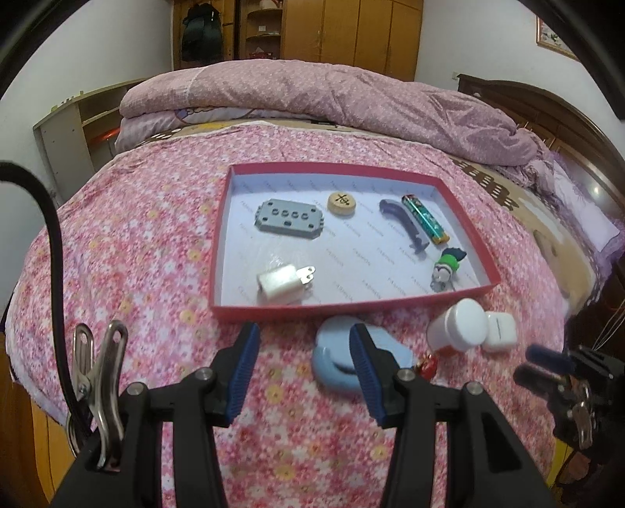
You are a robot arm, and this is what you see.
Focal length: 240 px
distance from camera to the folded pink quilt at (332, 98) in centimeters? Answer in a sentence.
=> The depth of the folded pink quilt is 58.9 centimetres.
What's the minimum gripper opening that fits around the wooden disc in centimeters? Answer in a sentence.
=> The width across the wooden disc works out to 3.1 centimetres.
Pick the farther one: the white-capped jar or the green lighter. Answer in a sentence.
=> Comparing how far the white-capped jar and the green lighter are from the camera, the farther is the green lighter.
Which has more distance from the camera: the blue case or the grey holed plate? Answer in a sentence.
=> Between the grey holed plate and the blue case, the more distant from the lens is the grey holed plate.
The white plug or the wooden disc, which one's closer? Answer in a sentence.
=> Between the wooden disc and the white plug, the lens is nearest to the white plug.
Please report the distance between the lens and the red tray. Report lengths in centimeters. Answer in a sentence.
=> The red tray sits 17.5 centimetres from the camera.
